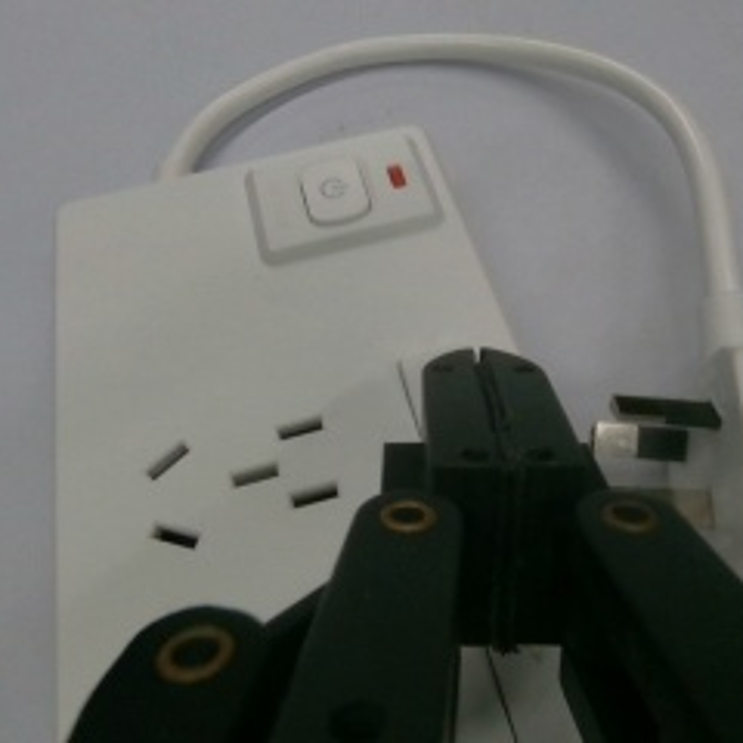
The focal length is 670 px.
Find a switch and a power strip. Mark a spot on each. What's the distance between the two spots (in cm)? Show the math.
Switch: pixel (335, 193), depth ≈ 14.2 cm
Power strip: pixel (270, 280), depth ≈ 13.5 cm
Gap in the image plane ≈ 2.3 cm
Depth gap = 14.2 - 13.5 = 0.7 cm
Distance = sqrt(gap in the image plane^2 + depth gap^2) = sqrt(2.3^2 + 0.7^2) = 2.4 cm
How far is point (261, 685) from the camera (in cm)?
5.6
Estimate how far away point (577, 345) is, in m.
0.15
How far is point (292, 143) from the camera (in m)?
0.19
